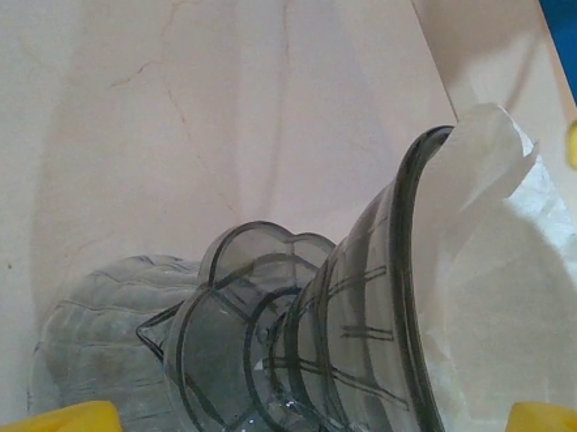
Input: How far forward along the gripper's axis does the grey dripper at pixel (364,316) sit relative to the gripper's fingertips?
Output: 1.7 cm
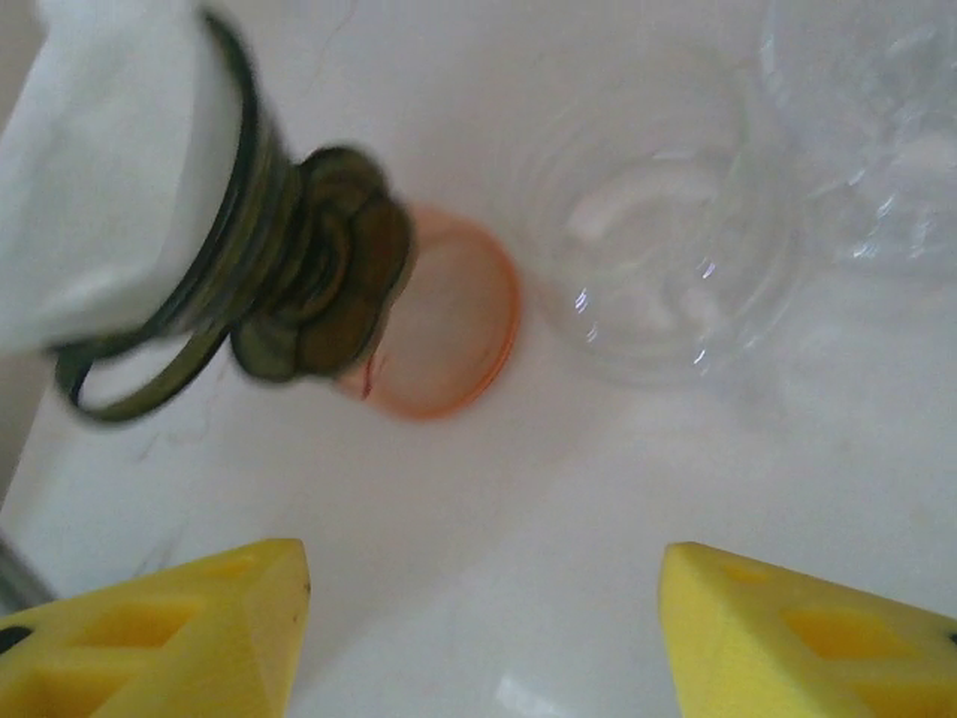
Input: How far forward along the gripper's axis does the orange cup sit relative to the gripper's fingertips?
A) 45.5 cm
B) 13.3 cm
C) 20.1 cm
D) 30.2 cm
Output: C
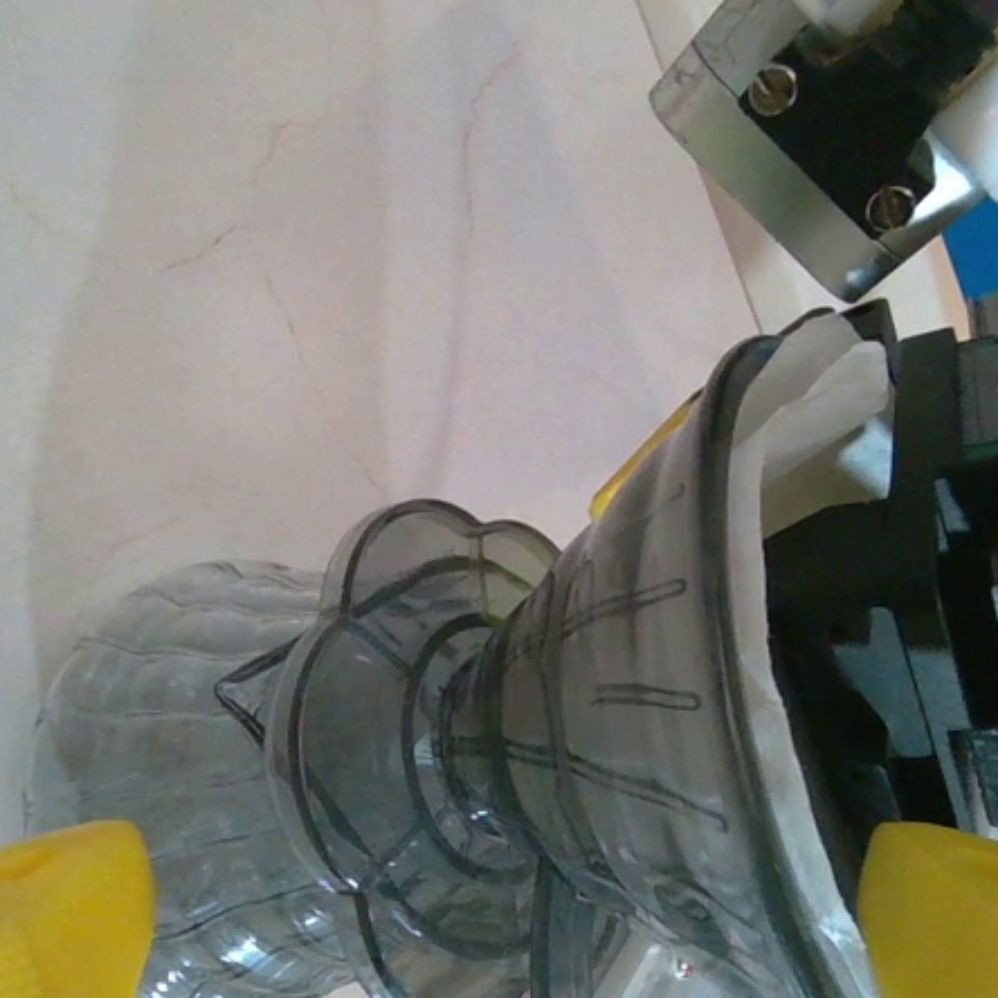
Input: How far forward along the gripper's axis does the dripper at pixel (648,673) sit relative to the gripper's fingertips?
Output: 1.1 cm
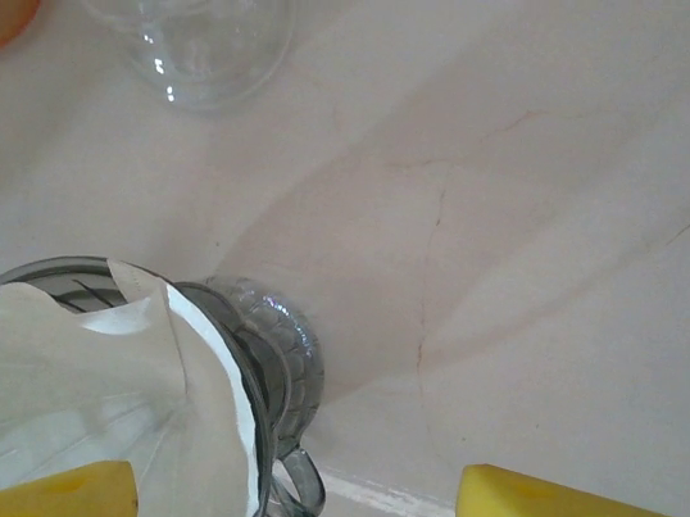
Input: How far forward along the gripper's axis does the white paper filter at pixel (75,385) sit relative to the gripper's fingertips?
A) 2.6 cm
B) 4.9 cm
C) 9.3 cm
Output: B
